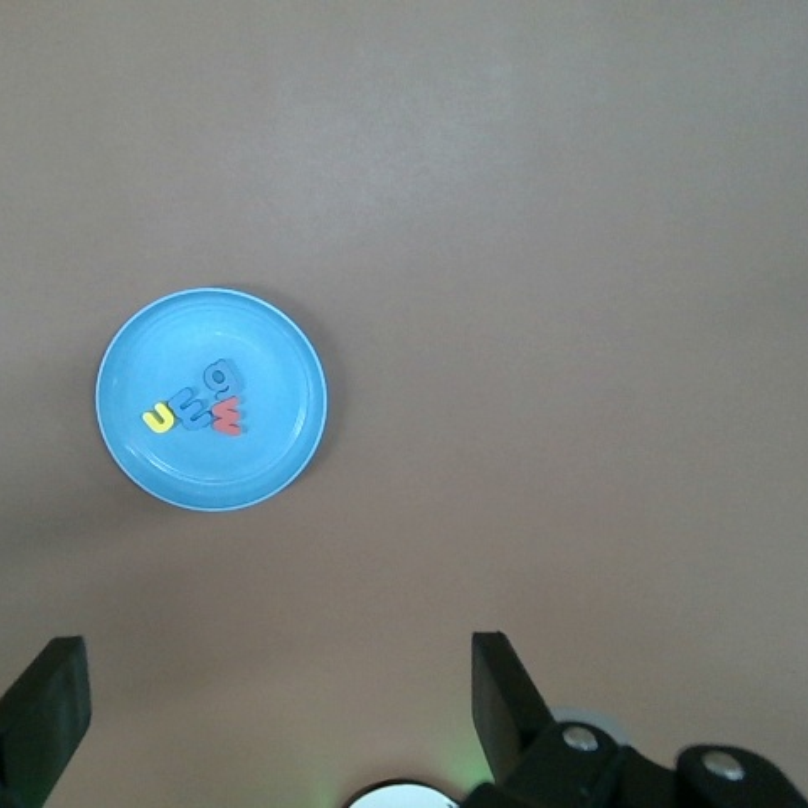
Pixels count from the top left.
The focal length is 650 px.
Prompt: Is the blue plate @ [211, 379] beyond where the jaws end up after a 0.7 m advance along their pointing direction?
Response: No

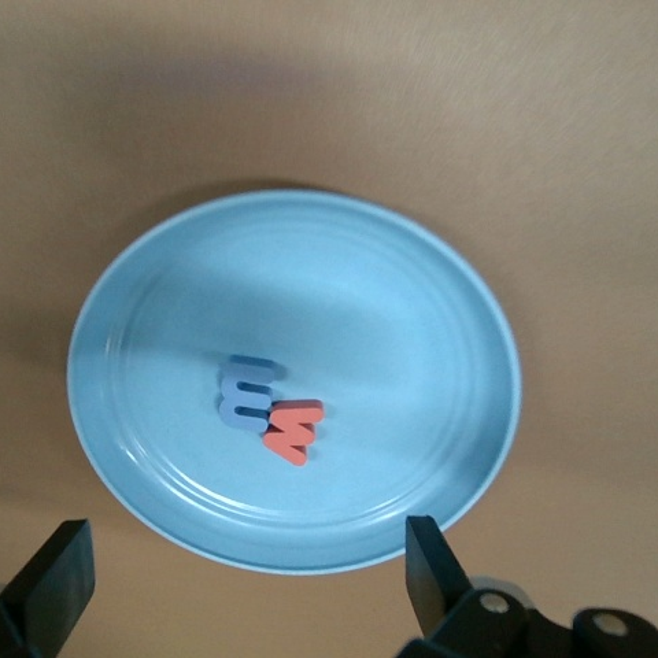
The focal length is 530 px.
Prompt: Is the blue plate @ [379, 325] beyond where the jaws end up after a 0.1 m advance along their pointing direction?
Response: No

